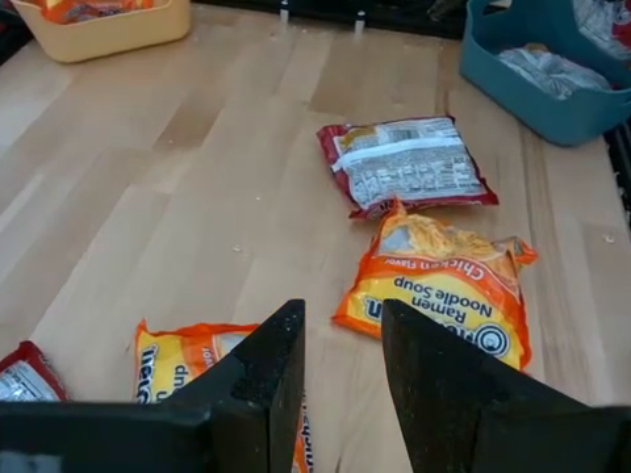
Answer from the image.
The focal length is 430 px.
Operator: Left or right: where is the teal bin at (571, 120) relative to the jaws?
Robot: Right
Operator: How much do I need to move up or down, in my own frame, to center the gripper on the teal bin?
Robot: 25 mm up
Operator: What's the along-axis gap between the gripper tips and the teal bin?
Robot: 344 mm
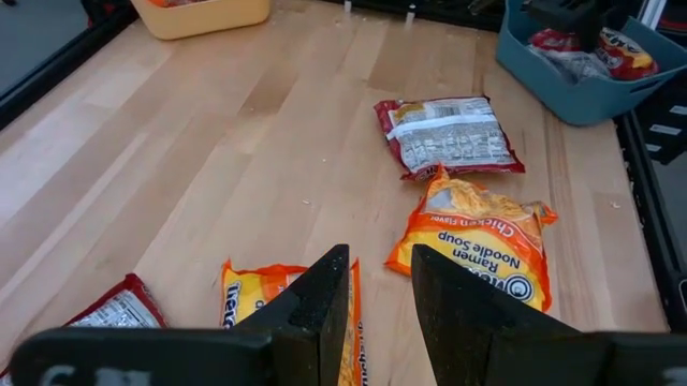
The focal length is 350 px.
Operator: Left or right: where is the teal bin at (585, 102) relative to the jaws?
Robot: Right
Operator: How much do I need to move up or down, in my own frame, to center the gripper on the teal bin?
Robot: 21 mm up
Operator: What's the along-axis gap between the gripper tips and the teal bin?
Robot: 330 mm
